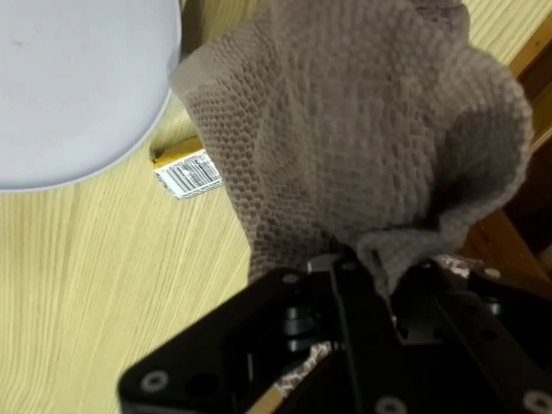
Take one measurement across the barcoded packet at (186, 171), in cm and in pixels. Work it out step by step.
True size: about 4.2 cm
Edges: (173, 145), (198, 195)
Apparent size = sqrt((198 - 173)^2 + (195 - 145)^2) = 56 px
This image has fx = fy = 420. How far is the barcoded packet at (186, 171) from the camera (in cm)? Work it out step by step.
Distance from the camera = focal length * true size / apparent size = 420 * 4.2 / 56 = 31.5 cm
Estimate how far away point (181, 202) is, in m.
0.362
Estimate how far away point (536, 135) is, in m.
1.065
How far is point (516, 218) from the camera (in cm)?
112.4
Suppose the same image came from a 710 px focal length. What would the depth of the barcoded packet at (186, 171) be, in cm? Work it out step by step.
Distance from the camera = focal length * true size / apparent size = 710 * 4.2 / 56 = 53.2 cm
